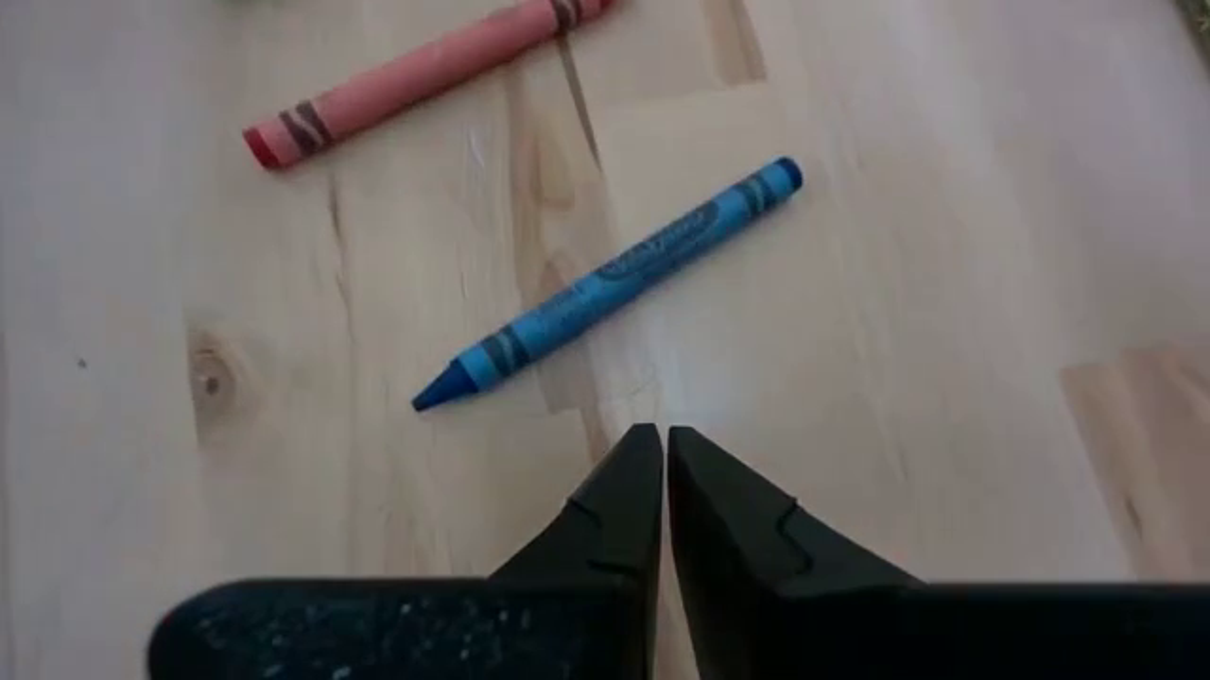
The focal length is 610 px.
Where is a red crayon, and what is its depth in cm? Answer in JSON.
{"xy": [481, 46], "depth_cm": 13.0}
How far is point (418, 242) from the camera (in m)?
0.12
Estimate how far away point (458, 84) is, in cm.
13.3
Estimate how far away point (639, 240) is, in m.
0.13
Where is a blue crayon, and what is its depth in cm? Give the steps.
Pixel: (553, 323)
Endpoints: (414, 408), (799, 171)
Size in pixels = sqrt((799 - 414)^2 + (408 - 171)^2) = 452 px
Physical size: about 9.3 cm
Depth = focal length * physical size / size in pixels = 610 * 9.3 / 452 = 12.6 cm
